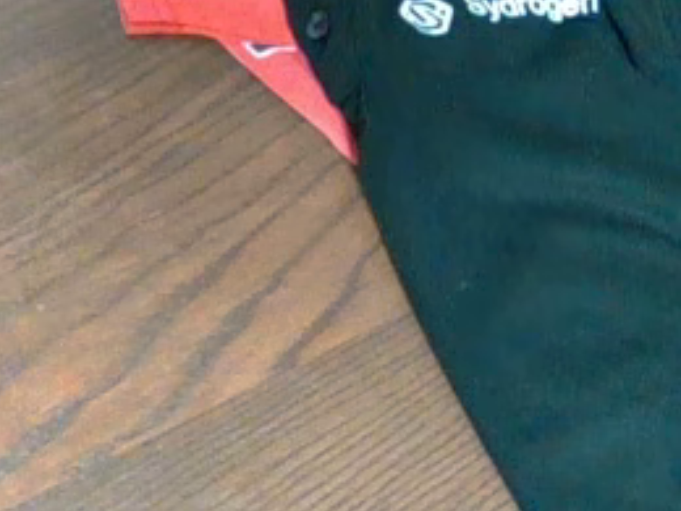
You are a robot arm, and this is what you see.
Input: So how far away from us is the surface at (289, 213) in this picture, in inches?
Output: About 13.2in
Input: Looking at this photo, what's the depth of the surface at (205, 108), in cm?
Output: About 34.0cm
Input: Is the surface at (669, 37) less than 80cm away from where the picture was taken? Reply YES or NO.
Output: YES
